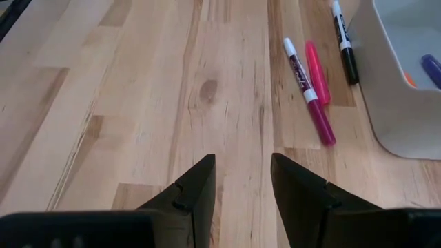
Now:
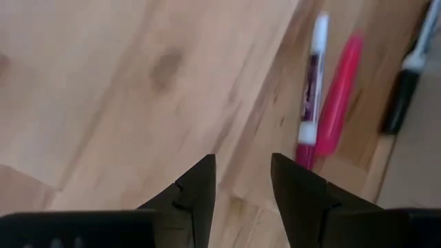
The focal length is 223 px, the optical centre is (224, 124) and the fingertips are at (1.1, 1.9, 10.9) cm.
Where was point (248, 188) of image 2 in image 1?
[292, 139]
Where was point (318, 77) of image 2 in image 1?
[300, 66]
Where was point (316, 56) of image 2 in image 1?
[293, 55]
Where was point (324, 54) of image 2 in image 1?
[297, 54]
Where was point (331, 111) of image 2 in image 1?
[317, 81]
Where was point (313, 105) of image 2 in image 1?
[305, 80]
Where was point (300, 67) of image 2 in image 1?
[286, 65]
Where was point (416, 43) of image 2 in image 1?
[341, 36]
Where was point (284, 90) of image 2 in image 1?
[284, 80]
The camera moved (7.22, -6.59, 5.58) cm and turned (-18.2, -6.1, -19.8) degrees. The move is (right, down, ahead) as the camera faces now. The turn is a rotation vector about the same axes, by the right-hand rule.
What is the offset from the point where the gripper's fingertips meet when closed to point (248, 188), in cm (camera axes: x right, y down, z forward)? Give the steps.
Match in image 1: (292, 139)
Lens distortion: small
Corrected for the turn = (292, 139) rotated by (18.2, 6.1, 19.8) degrees = (322, 96)
Disparity in y = 96 - 188 = -92 px
Pixels from centre = 96 - 124 = -28 px
Depth = (focal length * move down - pixels from centre * move ahead) / disparity = (223 * (-6.59) - (-28) * 5.58) / (-92) = (-1469.57 - (-156.24)) / (-92) = -1313.33 / (-92) = 14.3 cm
Right of the camera = (x - centre x) * depth / focal length = (248 - 224) * 14.3 / 223 = 1.5 cm
Down from the camera = (y - centre y) * depth / focal length = (188 - 124) * 14.3 / 223 = 4.1 cm
Offset = (right, down, depth) - fingertips = (1.5, 4.1, 14.3) - (1.1, 1.9, 10.9) = (0.4, 2.2, 3.4) cm
If I closed now, would that point be between the fingertips? no
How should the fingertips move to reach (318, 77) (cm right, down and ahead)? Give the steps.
Match in image 1: (300, 66)
Lens distortion: small
Corrected for the turn = (300, 66) rotated by (18.2, 6.1, 19.8) degrees = (371, 18)
Disparity in y = 18 - 77 = -59 px
Pixels from centre = 18 - 124 = -106 px
Depth = (focal length * move down - pixels from centre * move ahead) / disparity = (223 * (-6.59) - (-106) * 5.58) / (-59) = (-1469.57 - (-591.48)) / (-59) = -878.09 / (-59) = 14.9 cm
Right of the camera = (x - centre x) * depth / focal length = (318 - 224) * 14.9 / 223 = 6.3 cm
Down from the camera = (y - centre y) * depth / focal length = (77 - 124) * 14.9 / 223 = -3.1 cm
Offset = (right, down, depth) - fingertips = (6.3, -3.1, 14.9) - (1.1, 1.9, 10.9) = (5.2, -5.0, 4.0) cm
If I closed now, would that point be between the fingertips? no
